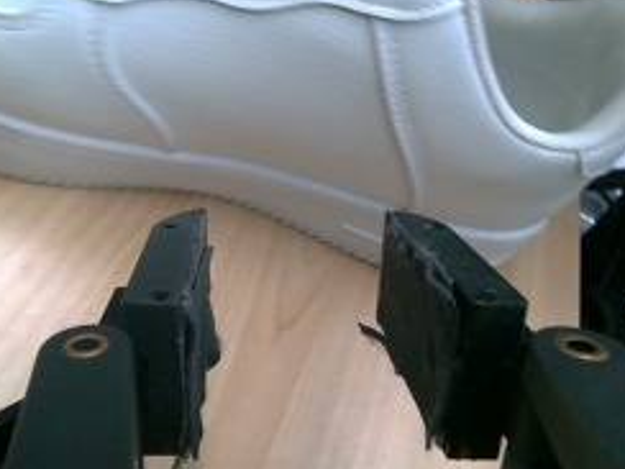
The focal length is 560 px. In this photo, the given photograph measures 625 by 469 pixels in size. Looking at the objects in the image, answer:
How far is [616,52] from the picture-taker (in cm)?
20.4

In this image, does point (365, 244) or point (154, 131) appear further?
point (365, 244)

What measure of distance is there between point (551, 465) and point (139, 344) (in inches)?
2.21

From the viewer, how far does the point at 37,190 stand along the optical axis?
17.4 centimetres

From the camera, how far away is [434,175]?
17.8 centimetres

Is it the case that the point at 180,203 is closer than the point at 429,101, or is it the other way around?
the point at 429,101

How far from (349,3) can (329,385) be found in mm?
118

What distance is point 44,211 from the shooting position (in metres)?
0.172

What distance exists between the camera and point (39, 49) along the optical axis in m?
0.143

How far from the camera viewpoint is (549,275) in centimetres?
27.3

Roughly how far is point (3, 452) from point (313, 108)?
12.3 cm

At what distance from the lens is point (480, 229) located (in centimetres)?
19.9

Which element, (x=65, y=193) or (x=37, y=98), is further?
(x=65, y=193)

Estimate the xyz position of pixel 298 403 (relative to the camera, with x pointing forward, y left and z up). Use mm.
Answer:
(181, 5, -55)

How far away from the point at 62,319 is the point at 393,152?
0.365 feet

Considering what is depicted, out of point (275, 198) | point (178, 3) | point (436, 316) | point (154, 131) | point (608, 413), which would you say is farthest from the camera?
point (275, 198)

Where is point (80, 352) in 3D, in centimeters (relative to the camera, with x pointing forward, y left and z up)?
(6.8, 3.0, -1.5)

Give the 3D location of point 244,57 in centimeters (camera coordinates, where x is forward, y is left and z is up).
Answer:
(15.2, 1.9, 4.8)

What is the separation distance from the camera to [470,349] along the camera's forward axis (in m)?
0.080

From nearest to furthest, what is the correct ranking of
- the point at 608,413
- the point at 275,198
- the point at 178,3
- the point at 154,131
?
the point at 608,413 < the point at 178,3 < the point at 154,131 < the point at 275,198

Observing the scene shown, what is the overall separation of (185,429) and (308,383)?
11.1 cm

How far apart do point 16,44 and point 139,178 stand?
0.188ft

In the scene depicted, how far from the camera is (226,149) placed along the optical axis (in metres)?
0.175
